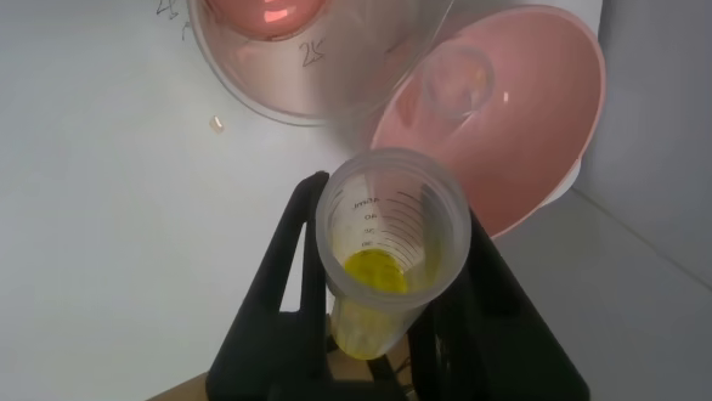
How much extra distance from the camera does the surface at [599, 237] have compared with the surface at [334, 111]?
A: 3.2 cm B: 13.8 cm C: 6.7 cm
B
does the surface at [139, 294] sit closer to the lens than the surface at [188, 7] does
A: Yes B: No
B
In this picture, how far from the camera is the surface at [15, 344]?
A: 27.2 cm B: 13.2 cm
A
